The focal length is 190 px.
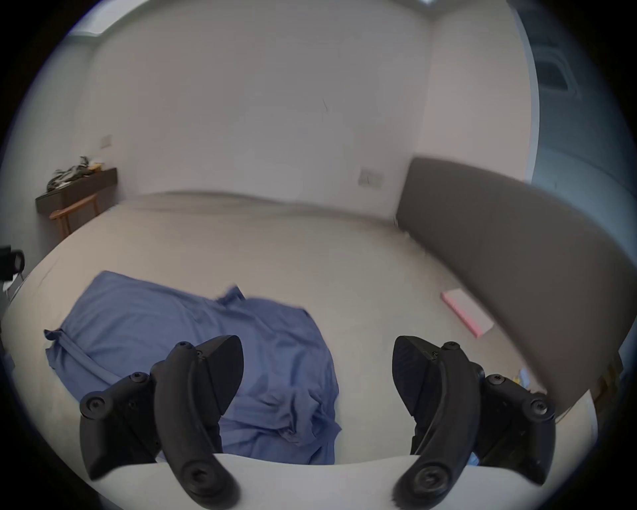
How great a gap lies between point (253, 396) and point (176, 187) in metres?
1.381

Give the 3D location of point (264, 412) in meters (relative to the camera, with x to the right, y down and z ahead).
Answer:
(-0.076, 0.223, 0.199)

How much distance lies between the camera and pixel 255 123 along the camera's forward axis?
35.92 inches

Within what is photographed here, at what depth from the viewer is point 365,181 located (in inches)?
46.66

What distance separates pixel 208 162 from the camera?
98.2cm

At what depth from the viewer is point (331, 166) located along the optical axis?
3.649ft

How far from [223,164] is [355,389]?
50.54 inches

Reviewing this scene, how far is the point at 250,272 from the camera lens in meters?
0.513

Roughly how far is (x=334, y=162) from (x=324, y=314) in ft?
3.255

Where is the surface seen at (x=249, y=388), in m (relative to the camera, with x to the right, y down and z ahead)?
(-0.110, 0.214, 0.239)

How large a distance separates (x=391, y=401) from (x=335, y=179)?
1177mm

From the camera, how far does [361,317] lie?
0.447m

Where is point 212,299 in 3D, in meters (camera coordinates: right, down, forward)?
(-0.253, 0.104, 0.393)

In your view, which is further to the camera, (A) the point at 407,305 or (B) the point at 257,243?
(B) the point at 257,243

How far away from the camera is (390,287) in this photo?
58.0 centimetres

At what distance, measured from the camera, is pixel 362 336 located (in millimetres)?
393

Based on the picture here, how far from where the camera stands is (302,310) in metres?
0.420

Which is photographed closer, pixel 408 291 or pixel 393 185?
pixel 408 291

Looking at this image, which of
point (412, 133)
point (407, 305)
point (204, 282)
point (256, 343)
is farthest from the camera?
point (412, 133)

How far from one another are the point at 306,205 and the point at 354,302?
33.20 inches

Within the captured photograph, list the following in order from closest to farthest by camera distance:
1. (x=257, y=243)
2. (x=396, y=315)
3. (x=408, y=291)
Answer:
(x=396, y=315)
(x=408, y=291)
(x=257, y=243)

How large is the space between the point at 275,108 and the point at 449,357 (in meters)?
1.269

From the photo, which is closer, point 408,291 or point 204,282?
point 204,282
